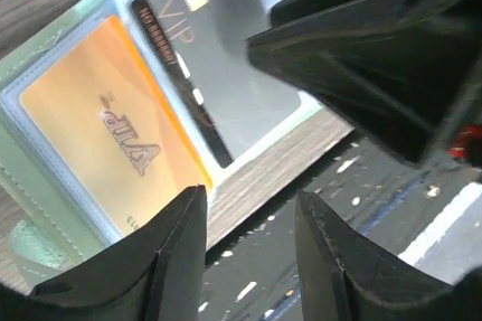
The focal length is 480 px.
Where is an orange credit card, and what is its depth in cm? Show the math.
Location: (97, 107)
Opposite edges: (64, 161), (166, 100)
Apparent size = √((166 − 64)² + (161 − 100)²) = 119 px
Physical size ≈ 4.7 cm
Distance from the camera = focal length × physical size ÷ apparent size = 480 × 4.7 ÷ 119 = 19.0 cm
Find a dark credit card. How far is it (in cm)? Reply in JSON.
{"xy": [199, 15], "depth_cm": 19.7}
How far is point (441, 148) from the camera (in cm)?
16.0
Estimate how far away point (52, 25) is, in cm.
17.2
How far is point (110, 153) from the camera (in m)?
0.186
